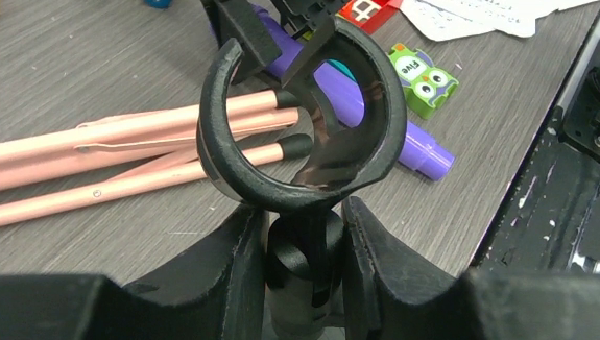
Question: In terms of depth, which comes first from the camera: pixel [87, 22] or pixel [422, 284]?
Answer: Closer: pixel [422, 284]

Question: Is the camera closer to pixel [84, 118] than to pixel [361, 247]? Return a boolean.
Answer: False

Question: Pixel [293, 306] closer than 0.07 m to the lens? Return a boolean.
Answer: False

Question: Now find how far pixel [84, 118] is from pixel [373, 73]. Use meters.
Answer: roughly 0.304 m

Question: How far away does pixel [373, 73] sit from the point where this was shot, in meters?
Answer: Pixel [373, 73] sits about 0.104 m away.

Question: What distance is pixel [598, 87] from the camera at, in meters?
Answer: The camera is 0.440 m from pixel [598, 87].

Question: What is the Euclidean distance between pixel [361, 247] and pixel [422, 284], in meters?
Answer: Looks like 0.022 m.

